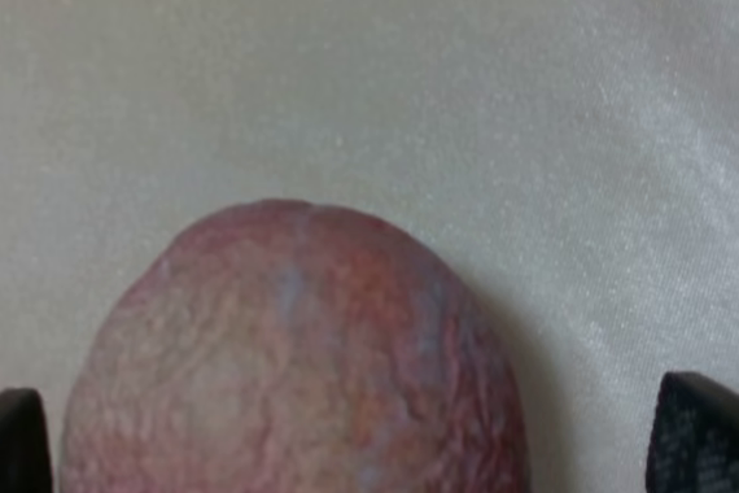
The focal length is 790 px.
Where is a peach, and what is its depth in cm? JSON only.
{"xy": [300, 384], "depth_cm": 8.7}
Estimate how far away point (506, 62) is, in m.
0.158
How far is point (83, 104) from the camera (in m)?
0.154
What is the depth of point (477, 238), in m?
0.155
